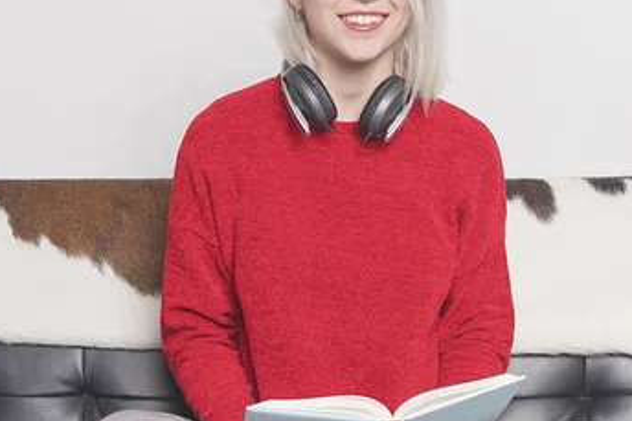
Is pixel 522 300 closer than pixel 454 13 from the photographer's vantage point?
Yes

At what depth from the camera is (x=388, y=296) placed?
186 cm

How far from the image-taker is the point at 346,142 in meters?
1.91

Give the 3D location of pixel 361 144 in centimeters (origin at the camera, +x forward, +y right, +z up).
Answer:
(191, 7, 10)

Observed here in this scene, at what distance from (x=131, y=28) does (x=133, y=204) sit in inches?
20.7

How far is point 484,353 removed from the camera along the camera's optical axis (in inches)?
73.7

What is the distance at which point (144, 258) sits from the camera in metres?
2.10

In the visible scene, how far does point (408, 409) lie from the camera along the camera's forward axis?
4.87 feet

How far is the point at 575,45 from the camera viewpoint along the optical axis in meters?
2.49

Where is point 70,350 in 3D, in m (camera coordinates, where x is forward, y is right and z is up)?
(2.08, -0.41, -0.23)

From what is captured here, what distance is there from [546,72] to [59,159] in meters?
1.02

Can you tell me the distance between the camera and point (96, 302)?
81.8 inches

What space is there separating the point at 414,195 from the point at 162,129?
80 centimetres

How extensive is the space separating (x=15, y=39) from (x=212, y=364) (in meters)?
1.00

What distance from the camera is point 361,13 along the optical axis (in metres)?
1.84

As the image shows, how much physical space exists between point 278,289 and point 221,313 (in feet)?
0.35

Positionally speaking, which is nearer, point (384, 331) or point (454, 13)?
point (384, 331)

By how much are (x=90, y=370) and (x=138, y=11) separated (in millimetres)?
786

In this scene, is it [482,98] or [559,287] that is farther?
[482,98]

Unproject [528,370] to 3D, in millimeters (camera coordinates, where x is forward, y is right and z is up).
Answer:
(2078, 361, -272)

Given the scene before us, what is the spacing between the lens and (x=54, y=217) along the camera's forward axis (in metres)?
2.12
